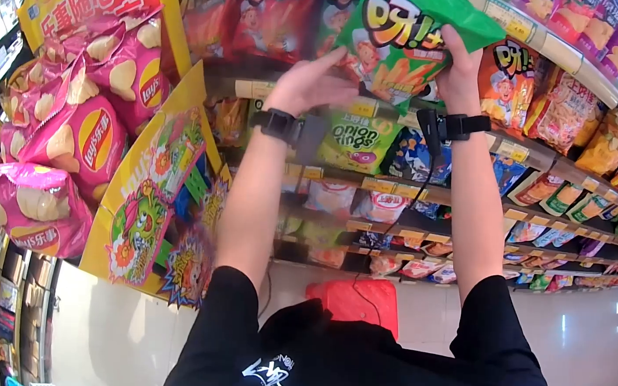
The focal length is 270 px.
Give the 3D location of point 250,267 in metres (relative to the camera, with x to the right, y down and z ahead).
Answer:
(-0.072, 0.089, 0.313)

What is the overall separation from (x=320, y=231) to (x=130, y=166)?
83.3cm

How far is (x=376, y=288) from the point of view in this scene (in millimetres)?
960

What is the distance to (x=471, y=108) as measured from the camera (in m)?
0.290

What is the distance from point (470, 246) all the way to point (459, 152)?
0.126 m

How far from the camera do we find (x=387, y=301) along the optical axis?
3.070 ft

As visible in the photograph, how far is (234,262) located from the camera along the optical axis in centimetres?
30.8

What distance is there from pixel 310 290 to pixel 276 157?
4.020 feet

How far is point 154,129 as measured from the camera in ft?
1.025

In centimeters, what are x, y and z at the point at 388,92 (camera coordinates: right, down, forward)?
(11.0, -14.5, 35.5)

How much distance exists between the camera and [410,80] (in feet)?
1.044

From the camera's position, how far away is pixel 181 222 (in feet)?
1.615

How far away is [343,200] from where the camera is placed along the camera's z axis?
834mm

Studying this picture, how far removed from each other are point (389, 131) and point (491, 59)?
25.4 cm

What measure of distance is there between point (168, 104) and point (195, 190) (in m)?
0.193

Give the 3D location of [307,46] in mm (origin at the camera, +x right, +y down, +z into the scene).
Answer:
(-7, -267, 438)

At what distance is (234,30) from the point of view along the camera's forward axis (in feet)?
1.392
